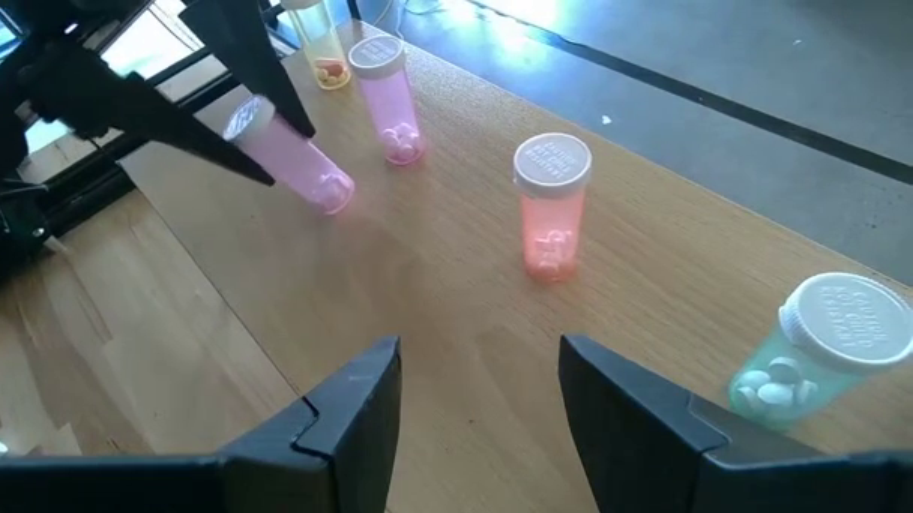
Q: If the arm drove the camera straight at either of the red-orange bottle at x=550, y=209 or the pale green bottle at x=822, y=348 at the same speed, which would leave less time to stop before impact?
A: the pale green bottle
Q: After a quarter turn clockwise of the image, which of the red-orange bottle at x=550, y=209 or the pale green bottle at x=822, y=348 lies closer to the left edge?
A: the pale green bottle
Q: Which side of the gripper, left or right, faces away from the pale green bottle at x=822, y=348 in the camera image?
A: left
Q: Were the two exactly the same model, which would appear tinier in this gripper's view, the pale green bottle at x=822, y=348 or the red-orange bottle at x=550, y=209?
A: the red-orange bottle
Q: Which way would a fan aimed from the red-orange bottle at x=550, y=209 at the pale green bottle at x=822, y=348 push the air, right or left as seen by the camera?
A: right
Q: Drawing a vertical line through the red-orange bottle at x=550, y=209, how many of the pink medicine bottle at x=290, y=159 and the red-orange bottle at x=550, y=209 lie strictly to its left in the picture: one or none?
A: one
